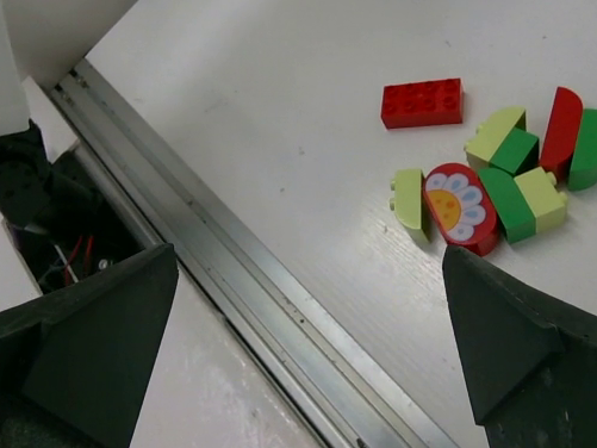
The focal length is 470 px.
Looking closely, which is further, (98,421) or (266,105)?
(266,105)

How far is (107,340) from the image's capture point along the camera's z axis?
0.109 m

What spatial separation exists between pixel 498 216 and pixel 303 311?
163 millimetres

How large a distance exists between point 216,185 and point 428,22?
0.818 ft

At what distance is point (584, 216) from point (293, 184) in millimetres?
227

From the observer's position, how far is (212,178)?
45.7 cm

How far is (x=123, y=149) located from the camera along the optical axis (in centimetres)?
53.6

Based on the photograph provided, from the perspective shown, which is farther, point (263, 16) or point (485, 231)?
point (263, 16)

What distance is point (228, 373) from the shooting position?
368 millimetres

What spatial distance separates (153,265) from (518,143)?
262 millimetres

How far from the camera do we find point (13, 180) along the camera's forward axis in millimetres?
394

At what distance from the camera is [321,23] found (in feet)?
1.538

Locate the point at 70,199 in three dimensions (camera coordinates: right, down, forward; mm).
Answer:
(-217, -24, 458)

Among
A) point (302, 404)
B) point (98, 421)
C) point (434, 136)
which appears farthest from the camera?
point (434, 136)

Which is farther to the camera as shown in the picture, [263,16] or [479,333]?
[263,16]

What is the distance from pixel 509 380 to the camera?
95mm

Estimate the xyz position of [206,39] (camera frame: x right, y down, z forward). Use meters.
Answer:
(-0.107, -0.214, 0.538)

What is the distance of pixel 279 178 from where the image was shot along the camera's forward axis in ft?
1.381

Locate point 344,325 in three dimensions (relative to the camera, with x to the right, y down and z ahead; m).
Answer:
(0.034, 0.075, 0.347)

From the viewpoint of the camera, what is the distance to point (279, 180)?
16.53 inches

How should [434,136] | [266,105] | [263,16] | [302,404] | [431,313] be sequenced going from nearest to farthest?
1. [431,313]
2. [302,404]
3. [434,136]
4. [266,105]
5. [263,16]

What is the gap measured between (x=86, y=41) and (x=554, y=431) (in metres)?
0.752

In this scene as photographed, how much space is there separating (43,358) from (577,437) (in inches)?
3.49
